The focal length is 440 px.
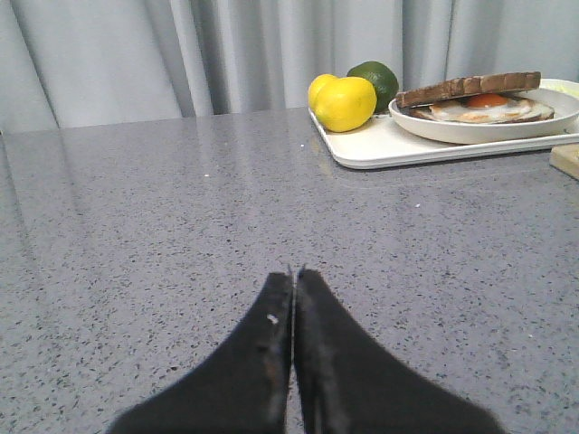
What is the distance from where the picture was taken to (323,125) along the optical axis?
0.53 meters

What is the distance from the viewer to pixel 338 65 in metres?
0.72

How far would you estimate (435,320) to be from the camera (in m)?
0.23

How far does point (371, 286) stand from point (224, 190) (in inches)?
7.74

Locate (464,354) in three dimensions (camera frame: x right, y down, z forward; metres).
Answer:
(0.080, 0.072, 0.204)

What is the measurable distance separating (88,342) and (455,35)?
658 mm

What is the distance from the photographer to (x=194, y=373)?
70mm

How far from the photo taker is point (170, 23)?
665mm

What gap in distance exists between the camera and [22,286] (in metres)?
0.29

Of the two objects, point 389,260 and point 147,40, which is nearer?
point 389,260

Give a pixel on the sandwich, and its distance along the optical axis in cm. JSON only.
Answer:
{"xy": [470, 89], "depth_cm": 45.8}

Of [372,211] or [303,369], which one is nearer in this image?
[303,369]

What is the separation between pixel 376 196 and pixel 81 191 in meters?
0.29

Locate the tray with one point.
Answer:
(380,151)

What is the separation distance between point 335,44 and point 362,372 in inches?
27.64

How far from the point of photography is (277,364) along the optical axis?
77mm

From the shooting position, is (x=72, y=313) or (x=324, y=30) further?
(x=324, y=30)

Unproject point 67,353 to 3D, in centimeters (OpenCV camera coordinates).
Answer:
(-11.4, 8.0, 22.9)

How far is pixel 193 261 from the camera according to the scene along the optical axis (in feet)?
0.98
